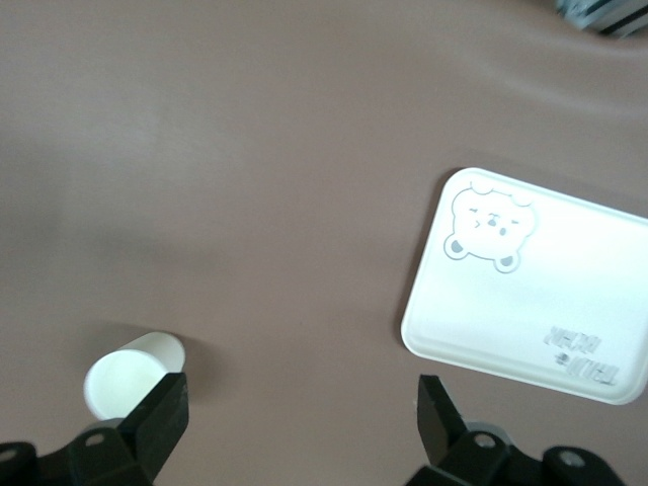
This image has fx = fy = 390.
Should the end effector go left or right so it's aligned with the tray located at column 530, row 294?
right
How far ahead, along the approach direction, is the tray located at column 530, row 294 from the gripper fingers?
approx. 29.6 centimetres
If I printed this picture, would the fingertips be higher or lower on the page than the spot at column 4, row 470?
higher
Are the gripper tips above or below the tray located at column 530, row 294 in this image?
below
